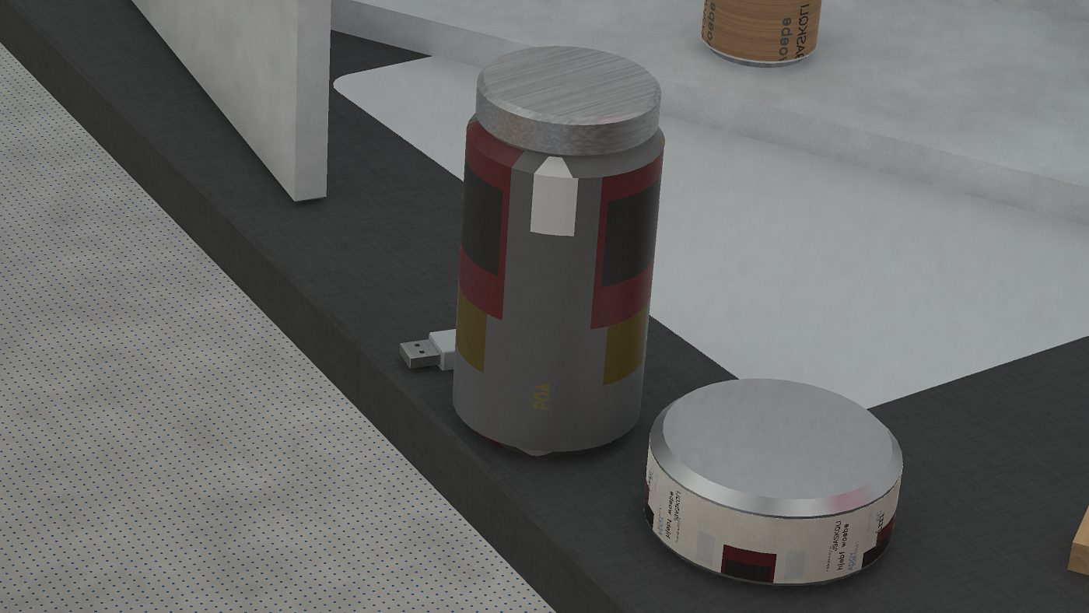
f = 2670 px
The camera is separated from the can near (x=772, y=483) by 866mm.
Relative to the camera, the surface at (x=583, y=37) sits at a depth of 1226mm.
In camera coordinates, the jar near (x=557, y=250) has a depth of 892mm.
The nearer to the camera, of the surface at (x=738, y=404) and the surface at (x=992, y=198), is the surface at (x=738, y=404).
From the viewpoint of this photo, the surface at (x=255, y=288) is 1076mm away.
